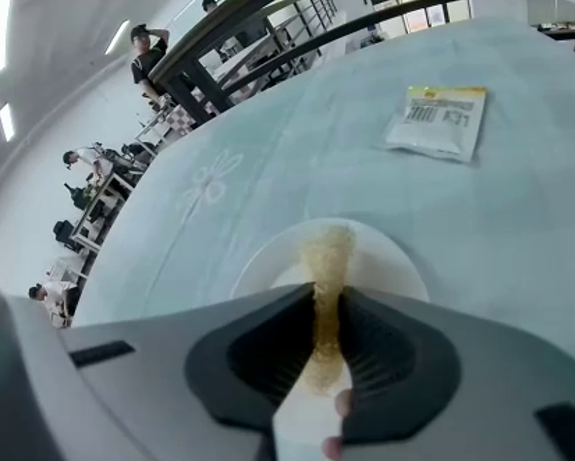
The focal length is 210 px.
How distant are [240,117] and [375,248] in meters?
0.456

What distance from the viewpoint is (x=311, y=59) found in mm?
1971

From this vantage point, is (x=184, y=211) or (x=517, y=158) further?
(x=184, y=211)

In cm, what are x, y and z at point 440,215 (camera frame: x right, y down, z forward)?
(10.5, -0.7, 12.1)

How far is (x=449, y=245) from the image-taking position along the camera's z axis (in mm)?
111

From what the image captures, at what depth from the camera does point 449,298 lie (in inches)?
3.98

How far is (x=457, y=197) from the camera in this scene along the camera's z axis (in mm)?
117

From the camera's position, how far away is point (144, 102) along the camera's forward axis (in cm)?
389.8

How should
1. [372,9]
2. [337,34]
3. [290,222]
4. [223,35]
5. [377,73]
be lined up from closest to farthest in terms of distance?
[290,222]
[377,73]
[337,34]
[223,35]
[372,9]

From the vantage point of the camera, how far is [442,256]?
112mm

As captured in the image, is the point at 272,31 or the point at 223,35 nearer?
the point at 223,35

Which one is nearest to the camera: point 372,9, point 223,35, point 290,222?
point 290,222

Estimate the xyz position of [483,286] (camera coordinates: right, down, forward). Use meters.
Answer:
(0.109, 0.039, 0.090)

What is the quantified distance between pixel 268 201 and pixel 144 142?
5.715 metres

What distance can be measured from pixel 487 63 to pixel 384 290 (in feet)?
0.981

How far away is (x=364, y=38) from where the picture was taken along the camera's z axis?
4048 millimetres

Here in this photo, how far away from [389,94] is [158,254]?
1.393 ft

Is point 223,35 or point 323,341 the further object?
point 223,35

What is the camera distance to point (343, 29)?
1.325 feet

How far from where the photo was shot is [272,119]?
0.349 metres

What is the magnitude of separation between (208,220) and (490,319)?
0.311m

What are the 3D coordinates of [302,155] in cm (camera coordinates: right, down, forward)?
(1.7, -9.0, 24.3)

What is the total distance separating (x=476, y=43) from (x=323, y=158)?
0.306 meters
